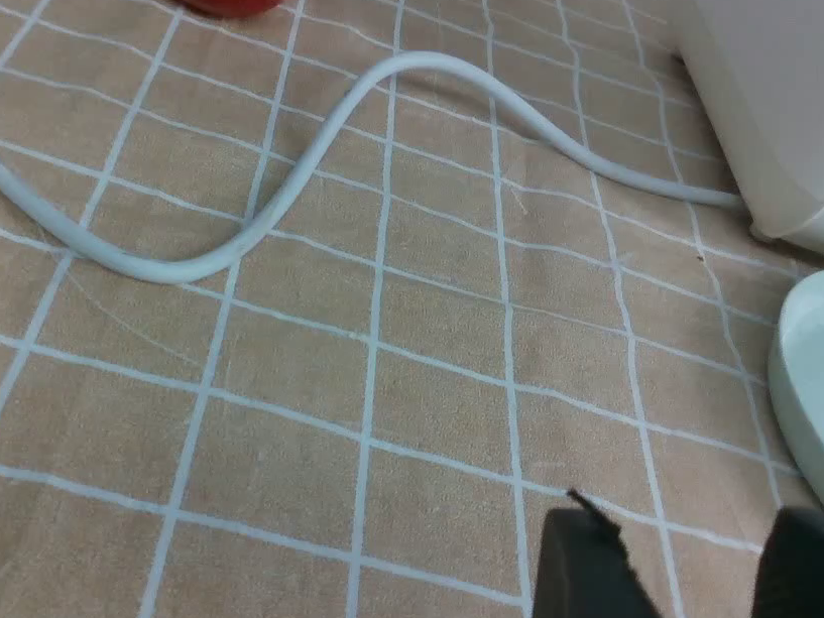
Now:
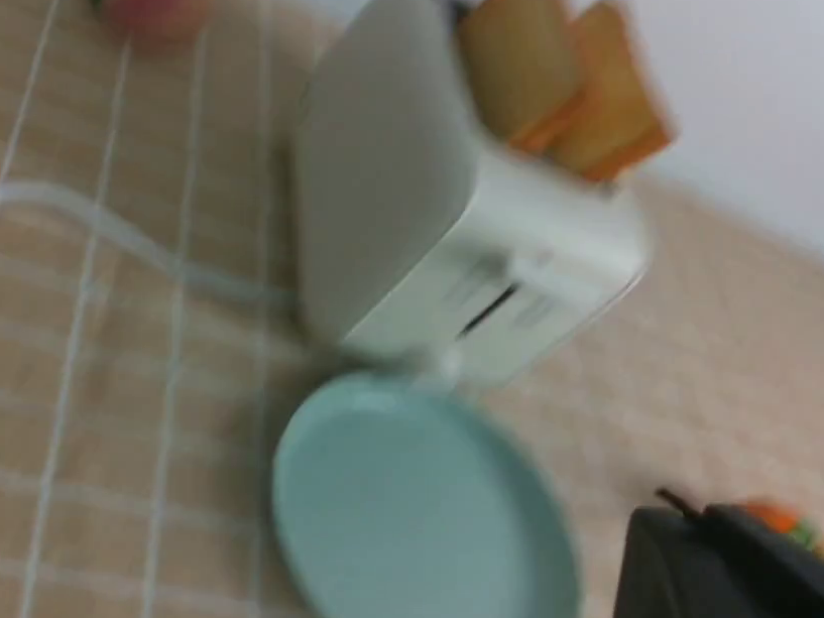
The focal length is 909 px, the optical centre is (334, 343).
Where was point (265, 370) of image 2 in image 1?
[715, 274]
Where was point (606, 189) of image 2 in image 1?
out of view
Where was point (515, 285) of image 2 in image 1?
out of view
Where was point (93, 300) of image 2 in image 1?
[510, 191]
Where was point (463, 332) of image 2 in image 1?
out of view
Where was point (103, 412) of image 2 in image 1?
[552, 304]
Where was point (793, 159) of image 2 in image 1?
out of view
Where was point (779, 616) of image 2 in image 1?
on the gripper
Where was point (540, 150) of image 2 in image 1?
out of view
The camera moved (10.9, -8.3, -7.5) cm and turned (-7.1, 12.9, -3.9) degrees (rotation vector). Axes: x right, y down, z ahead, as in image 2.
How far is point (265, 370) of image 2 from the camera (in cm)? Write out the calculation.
In image 1: (715, 274)
Lens distortion: small
With the camera's turn undone = (715, 274) rotated by (7.1, -12.9, 3.9) degrees = (503, 185)
Disparity in x = 503 - 265 = 238 px
Pixels from centre = 503 - 334 = 169 px
Depth = (focal length * move right - pixels from centre * move ahead) / disparity = (909 * 10.9 - 169 * (-7.5)) / 238 = (9908.1 - (-1267.5)) / 238 = 11175.6 / 238 = 47.0 cm
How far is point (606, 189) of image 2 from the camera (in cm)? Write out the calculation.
In image 1: out of view, so can't triangulate
Depth: about 45.4 cm
